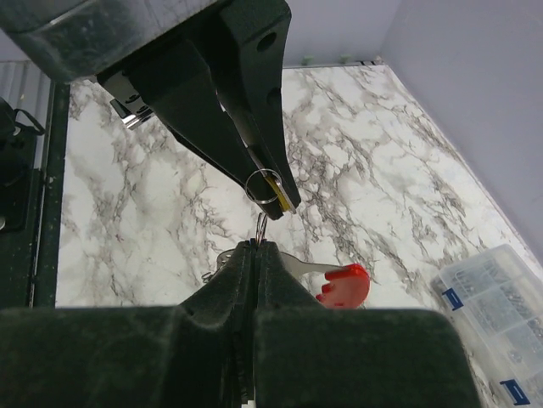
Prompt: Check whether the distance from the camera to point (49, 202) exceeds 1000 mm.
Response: no

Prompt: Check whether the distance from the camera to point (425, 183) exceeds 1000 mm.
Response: no

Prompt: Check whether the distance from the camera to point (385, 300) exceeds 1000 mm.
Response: no

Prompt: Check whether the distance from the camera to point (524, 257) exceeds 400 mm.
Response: yes

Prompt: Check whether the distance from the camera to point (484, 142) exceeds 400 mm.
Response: yes

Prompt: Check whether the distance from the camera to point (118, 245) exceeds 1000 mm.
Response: no

